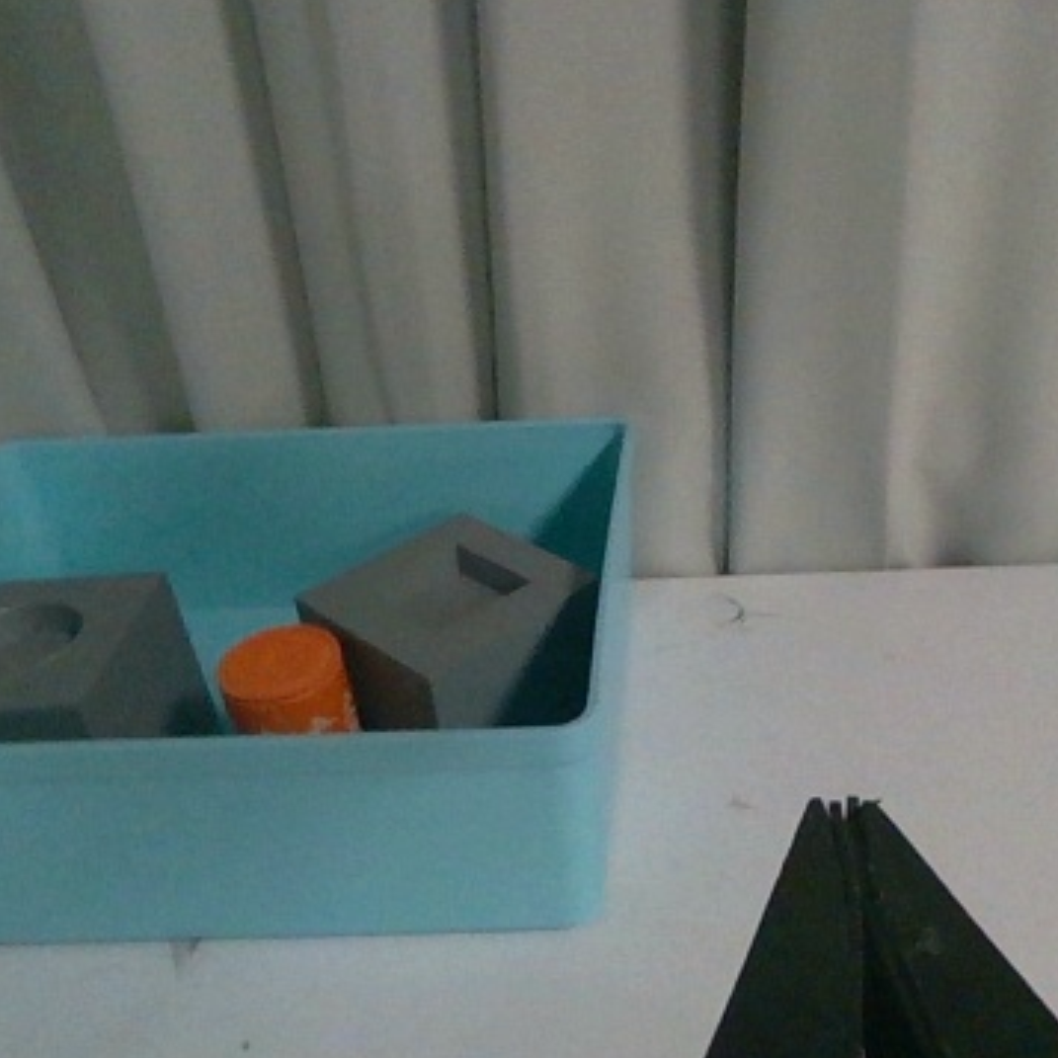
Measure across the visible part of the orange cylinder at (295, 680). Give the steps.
Actual size ≈ 4.6 cm
Edge pixels: (220, 680), (348, 680)
Size in pixels = 348 - 220 = 128 px
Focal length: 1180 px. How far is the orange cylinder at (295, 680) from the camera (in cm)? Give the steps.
Distance from the camera = focal length · actual size / size in pixels = 1180 · 4.6 / 128 = 42.4 cm
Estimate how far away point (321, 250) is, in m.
0.528
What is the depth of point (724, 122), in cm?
51.4
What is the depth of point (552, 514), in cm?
59.1
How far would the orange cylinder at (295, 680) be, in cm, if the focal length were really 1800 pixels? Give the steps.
Distance from the camera = focal length · actual size / size in pixels = 1800 · 4.6 / 128 = 64.7 cm
